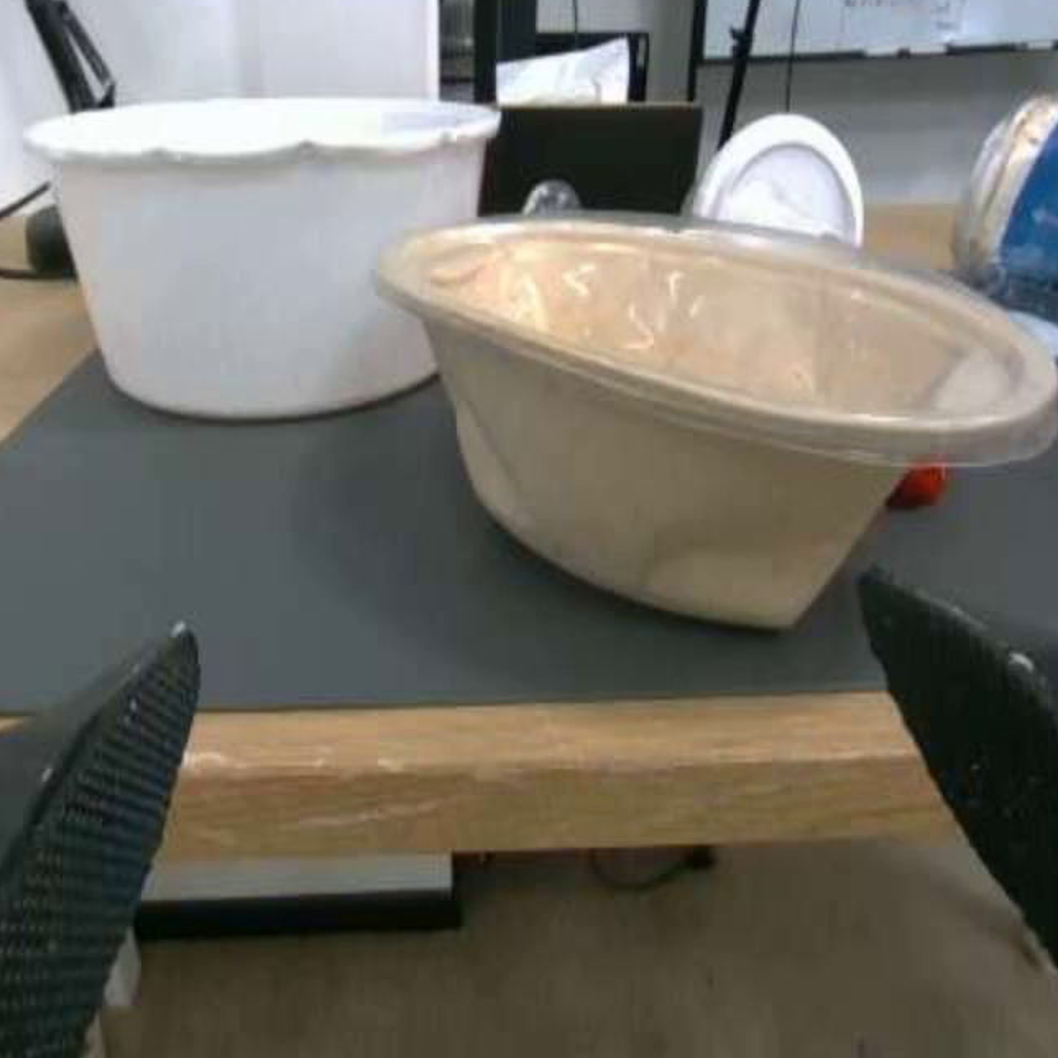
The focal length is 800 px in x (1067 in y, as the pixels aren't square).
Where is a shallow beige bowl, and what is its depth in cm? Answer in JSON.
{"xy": [720, 398], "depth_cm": 17.6}
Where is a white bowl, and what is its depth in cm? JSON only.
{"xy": [250, 242], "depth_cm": 32.1}
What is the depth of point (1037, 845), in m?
0.084
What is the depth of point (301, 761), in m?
0.200
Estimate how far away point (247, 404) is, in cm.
35.6
